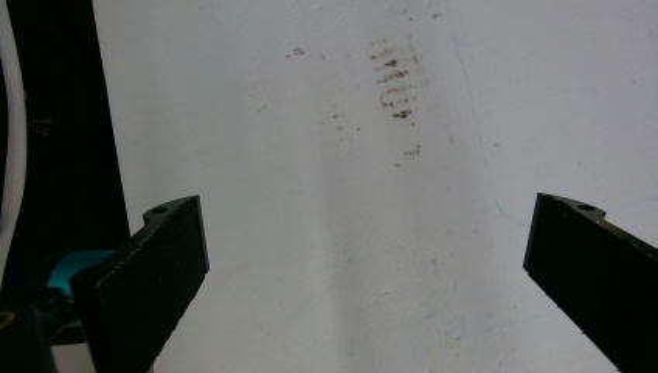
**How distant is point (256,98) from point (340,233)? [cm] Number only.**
13.3

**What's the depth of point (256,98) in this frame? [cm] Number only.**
28.3

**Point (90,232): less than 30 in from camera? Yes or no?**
Yes.

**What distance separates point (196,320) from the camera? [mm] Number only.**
267

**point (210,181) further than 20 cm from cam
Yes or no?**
Yes.

